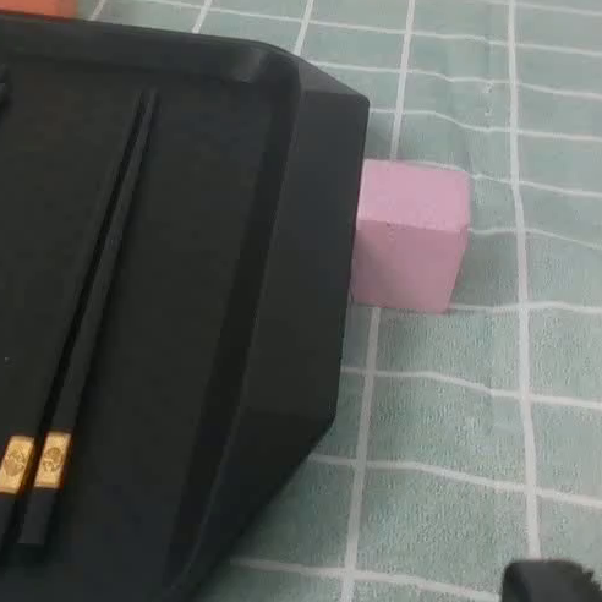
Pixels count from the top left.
How wide is the pale pink cube where the fingers would close on it? 3.4 cm.
Please tell me the depth of the pale pink cube as seen from the camera. 34.5 cm.
how long is the thing, the pale pink cube 4.9 cm.
